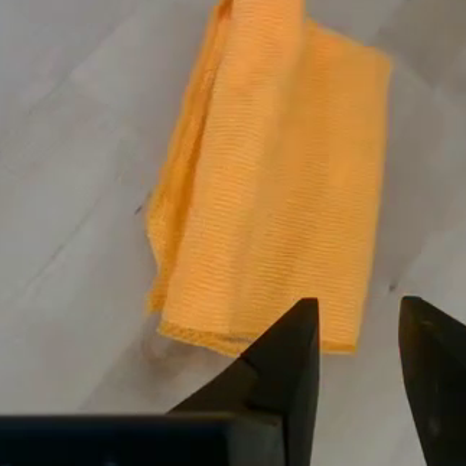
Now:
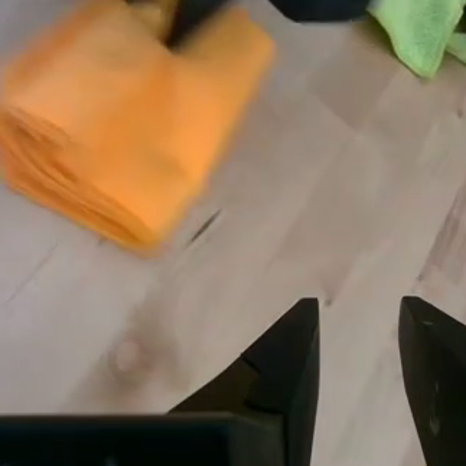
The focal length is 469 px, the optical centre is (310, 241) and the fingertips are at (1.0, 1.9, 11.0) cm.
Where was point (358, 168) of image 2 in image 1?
[436, 132]
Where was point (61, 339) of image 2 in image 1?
[89, 323]
